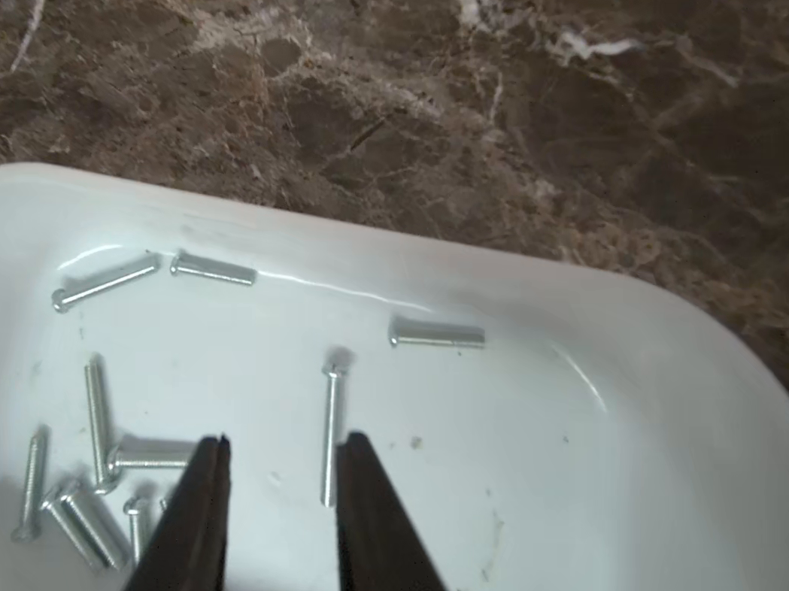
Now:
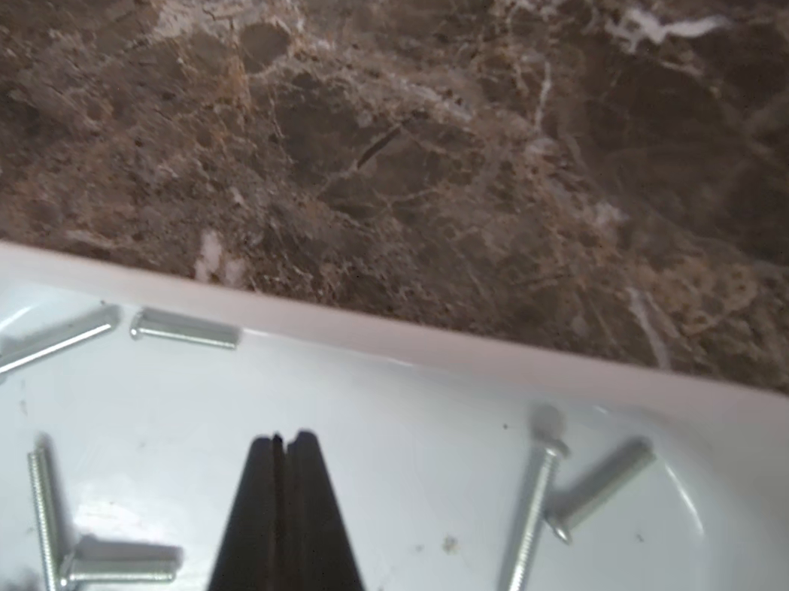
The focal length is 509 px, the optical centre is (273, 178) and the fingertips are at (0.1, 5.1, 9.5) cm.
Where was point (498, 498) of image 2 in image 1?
[454, 404]
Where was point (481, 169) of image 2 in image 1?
[447, 153]
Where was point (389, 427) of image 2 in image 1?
[370, 352]
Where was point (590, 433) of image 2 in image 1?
[524, 346]
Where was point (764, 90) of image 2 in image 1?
[667, 96]
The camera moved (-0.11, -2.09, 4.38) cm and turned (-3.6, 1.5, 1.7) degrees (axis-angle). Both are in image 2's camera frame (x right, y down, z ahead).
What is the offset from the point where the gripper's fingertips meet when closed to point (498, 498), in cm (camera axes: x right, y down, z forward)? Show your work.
In image 1: (454, 404)
Lens distortion: small
Without the rotation = (454, 404) rotated by (3.6, -1.5, -1.7) degrees = (441, 360)
Shift in y = 360 − 498 = -138 px
Pixels from centre = 360 − 178 = 182 px
Depth = (focal length × move down − pixels from centre × move ahead) ÷ shift = (509 × (-2.09) − 182 × 4.38) ÷ (-138) = (-1063.81 − 797.16) ÷ (-138) = -1860.97 ÷ (-138) = 13.5 cm
Right of the camera ≈ 6.0 cm
Down from the camera ≈ 7.9 cm
From the fingertips = (right, down, depth) − fingertips = (6.0, 7.9, 13.5) − (0.1, 5.1, 9.5) = (5.9, 2.8, 4.0) cm
Between the fingers? no
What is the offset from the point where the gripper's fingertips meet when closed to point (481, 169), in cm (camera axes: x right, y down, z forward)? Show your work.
In image 1: (447, 153)
Lens distortion: small
Without the rotation = (447, 153) rotated by (3.6, -1.5, -1.7) degrees = (432, 116)
Shift in y = 116 − 169 = -53 px
Pixels from centre = 116 − 178 = -62 px
Depth = (focal length × move down − pixels from centre × move ahead) ÷ shift = (509 × (-2.09) − (-62) × 4.38) ÷ (-53) = (-1063.81 − (-271.56)) ÷ (-53) = -792.25 ÷ (-53) = 14.9 cm
Right of the camera = (x − centre x) × depth ÷ focal length = (481 − 273) × 14.9 ÷ 509 = 6.1 cm
Down from the camera = (y − centre y) × depth ÷ focal length = (169 − 178) × 14.9 ÷ 509 = -0.3 cm
From the fingertips = (right, down, depth) − fingertips = (6.1, -0.3, 14.9) − (0.1, 5.1, 9.5) = (6.0, -5.4, 5.4) cm
Between the fingers? no
